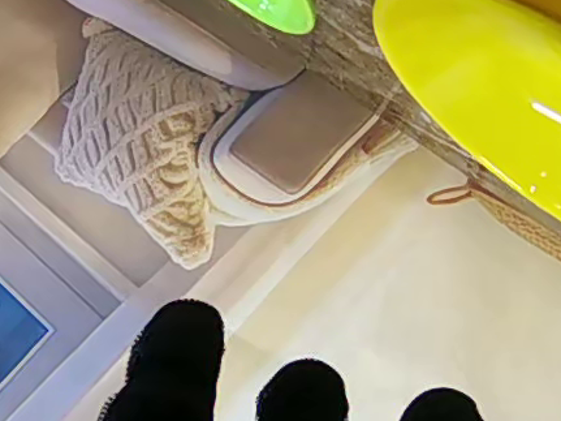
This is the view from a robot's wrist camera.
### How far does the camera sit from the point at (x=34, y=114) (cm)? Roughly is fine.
Roughly 69 cm.

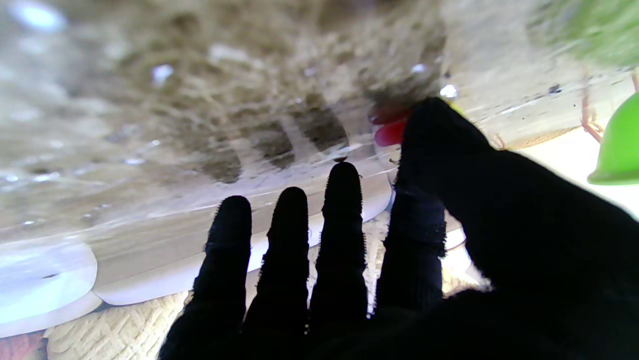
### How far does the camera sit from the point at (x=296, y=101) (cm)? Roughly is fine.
Roughly 6 cm.

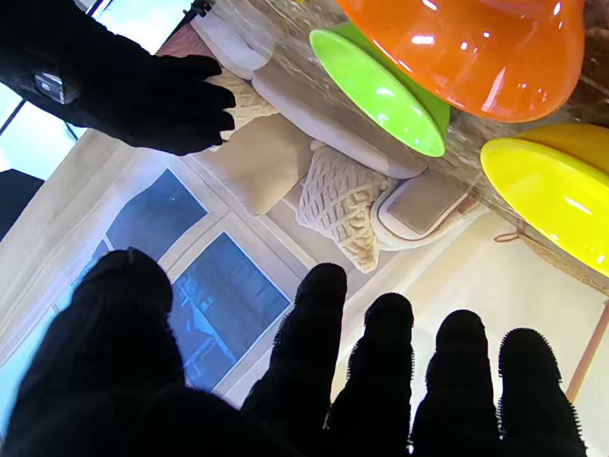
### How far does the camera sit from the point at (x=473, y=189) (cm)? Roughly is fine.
Roughly 53 cm.

